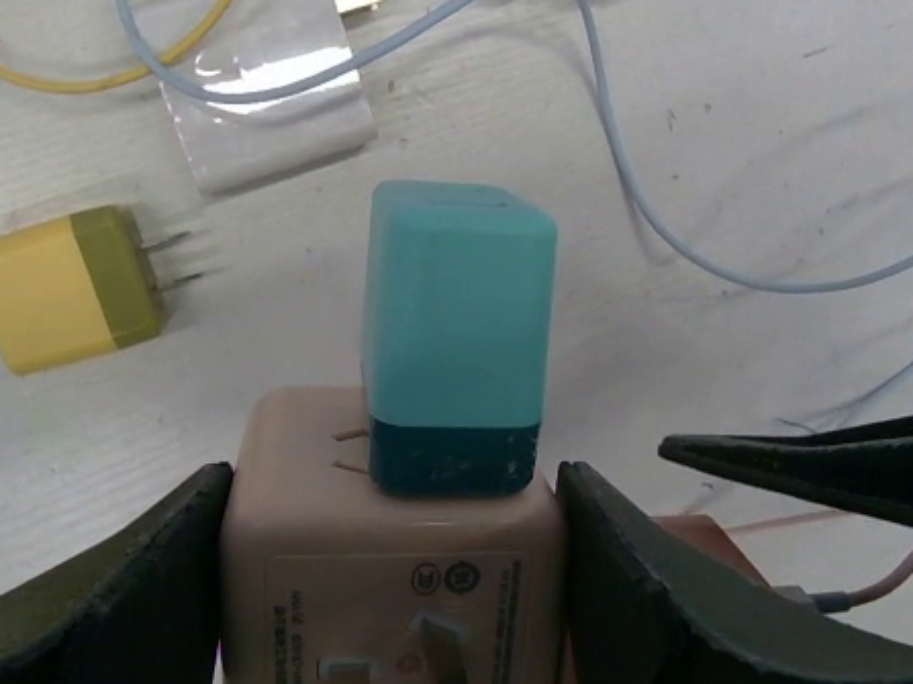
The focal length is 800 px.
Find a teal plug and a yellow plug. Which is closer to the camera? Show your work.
Teal plug: pixel (456, 344), depth ≈ 11.5 cm
Yellow plug: pixel (66, 290), depth ≈ 22.5 cm
Compare the depths: 11.5 < 22.5
Closer: teal plug
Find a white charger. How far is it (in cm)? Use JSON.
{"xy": [274, 143], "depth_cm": 23.0}
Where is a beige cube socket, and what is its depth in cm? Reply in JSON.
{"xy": [395, 629], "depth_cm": 12.2}
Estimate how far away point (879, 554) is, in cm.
34.1
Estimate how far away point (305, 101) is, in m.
0.229
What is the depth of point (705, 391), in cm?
30.8
